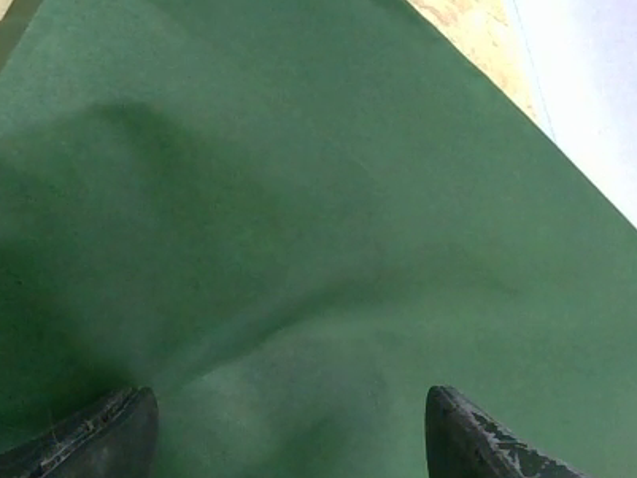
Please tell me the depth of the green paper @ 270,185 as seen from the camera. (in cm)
Around 16.2cm.

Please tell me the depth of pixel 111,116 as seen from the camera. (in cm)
Around 14.0cm.

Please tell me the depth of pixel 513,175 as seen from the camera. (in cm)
Around 19.8cm.

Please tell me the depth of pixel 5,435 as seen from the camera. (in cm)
Around 13.7cm.

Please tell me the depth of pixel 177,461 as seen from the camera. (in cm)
Around 15.7cm.

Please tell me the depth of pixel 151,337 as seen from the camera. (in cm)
Around 15.1cm.

